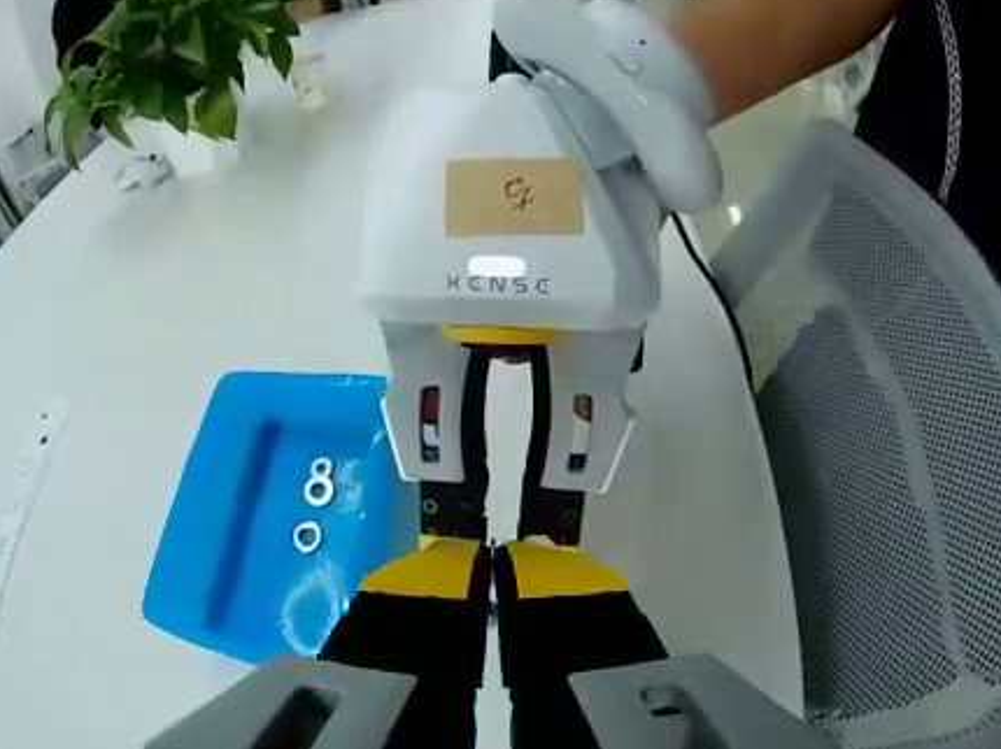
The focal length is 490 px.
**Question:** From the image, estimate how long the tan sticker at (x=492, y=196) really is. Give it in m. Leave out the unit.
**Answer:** 0.025

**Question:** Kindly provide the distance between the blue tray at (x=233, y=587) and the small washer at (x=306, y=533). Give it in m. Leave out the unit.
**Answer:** 0.059

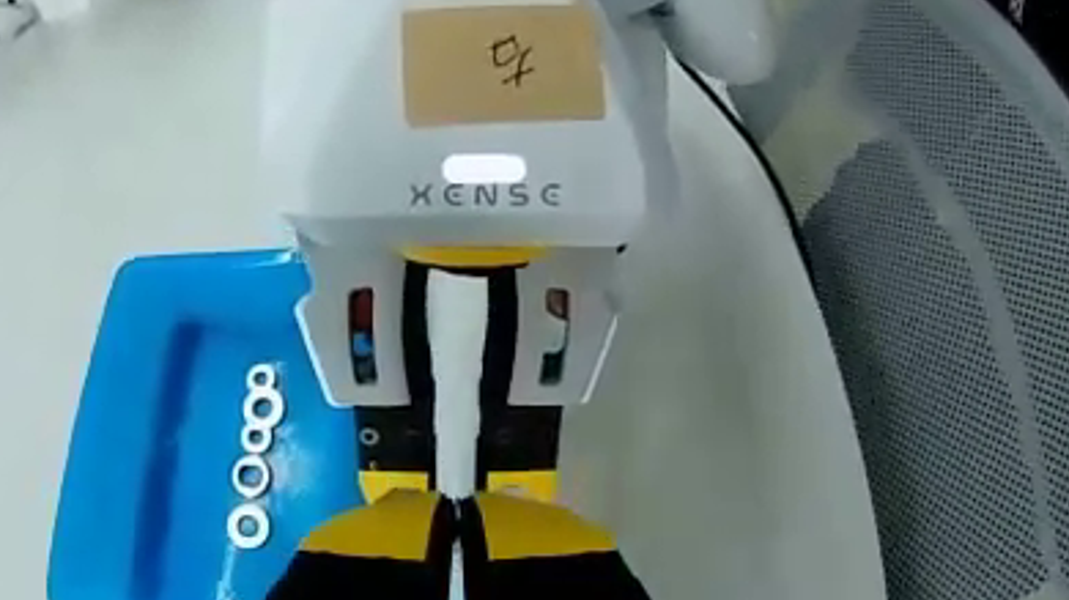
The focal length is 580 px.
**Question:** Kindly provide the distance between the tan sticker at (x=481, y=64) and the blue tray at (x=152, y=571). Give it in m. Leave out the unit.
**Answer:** 0.253

